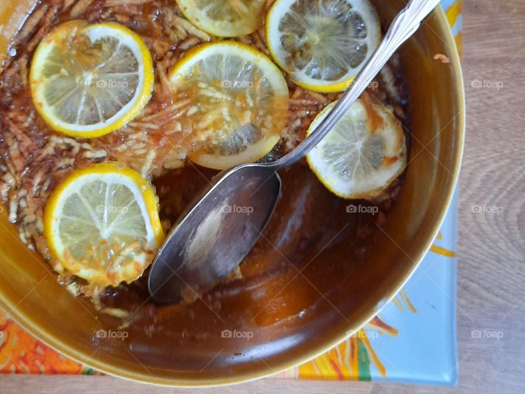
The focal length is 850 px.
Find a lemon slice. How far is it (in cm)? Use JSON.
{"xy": [231, 102], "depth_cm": 34.6}
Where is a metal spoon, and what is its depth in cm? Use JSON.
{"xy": [260, 182], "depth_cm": 34.5}
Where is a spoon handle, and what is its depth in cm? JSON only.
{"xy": [410, 17], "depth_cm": 30.6}
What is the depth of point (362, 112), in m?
0.342
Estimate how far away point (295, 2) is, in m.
0.339
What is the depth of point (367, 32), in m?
0.338
